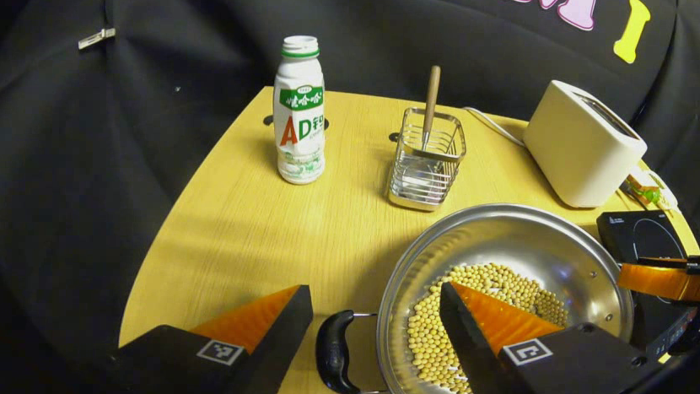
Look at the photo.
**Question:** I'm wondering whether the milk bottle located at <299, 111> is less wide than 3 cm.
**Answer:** No

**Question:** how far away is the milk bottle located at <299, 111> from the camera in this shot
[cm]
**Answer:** 26.7 cm

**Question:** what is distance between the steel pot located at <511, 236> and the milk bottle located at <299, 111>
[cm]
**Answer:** 27.6 cm

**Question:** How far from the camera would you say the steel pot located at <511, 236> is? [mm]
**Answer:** 264 mm

